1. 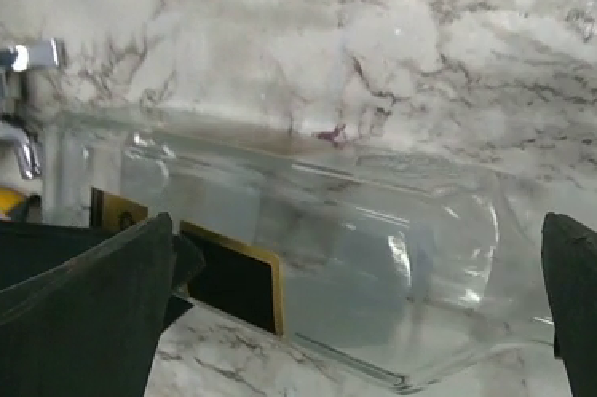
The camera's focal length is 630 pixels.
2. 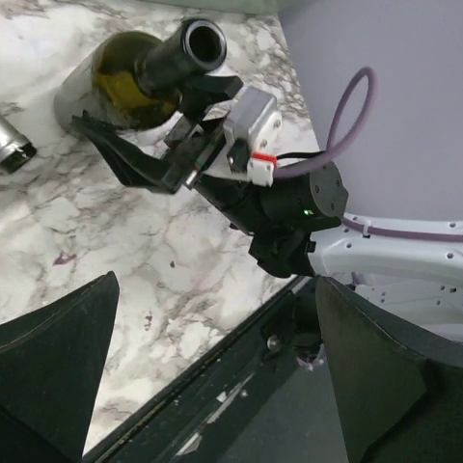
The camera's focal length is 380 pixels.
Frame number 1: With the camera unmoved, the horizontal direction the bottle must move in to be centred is left.
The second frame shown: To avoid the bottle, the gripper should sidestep right.
